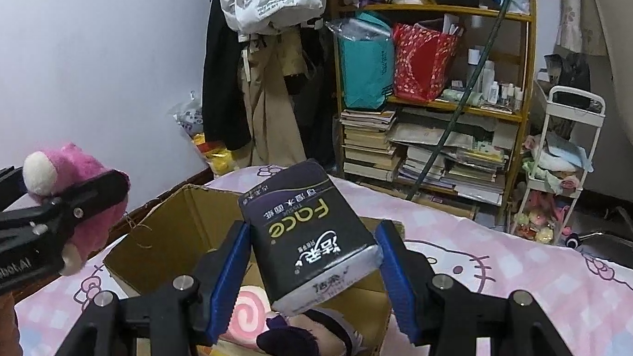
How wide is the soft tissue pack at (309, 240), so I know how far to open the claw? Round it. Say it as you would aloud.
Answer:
Four centimetres.
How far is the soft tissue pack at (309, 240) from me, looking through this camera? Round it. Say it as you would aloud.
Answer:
Ten centimetres.
